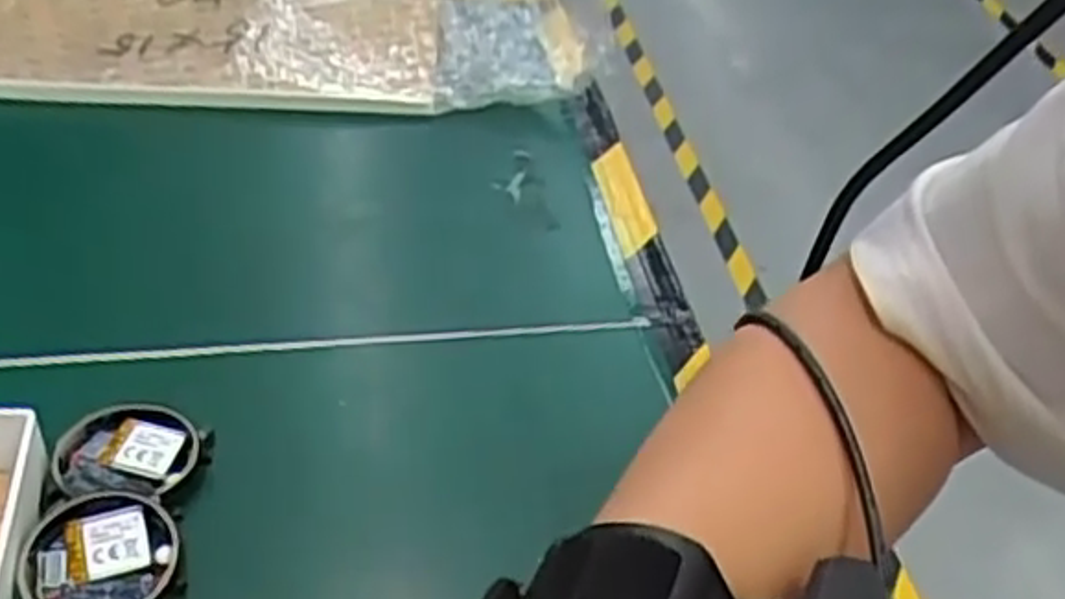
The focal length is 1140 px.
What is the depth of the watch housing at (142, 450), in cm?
37.0
